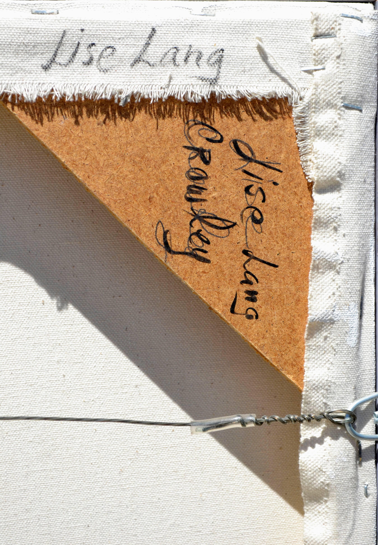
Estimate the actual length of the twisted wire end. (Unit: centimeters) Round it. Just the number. 5
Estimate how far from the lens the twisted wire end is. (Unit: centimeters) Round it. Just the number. 28
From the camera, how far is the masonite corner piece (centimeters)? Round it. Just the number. 28
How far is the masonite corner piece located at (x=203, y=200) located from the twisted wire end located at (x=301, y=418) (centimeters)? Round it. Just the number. 11
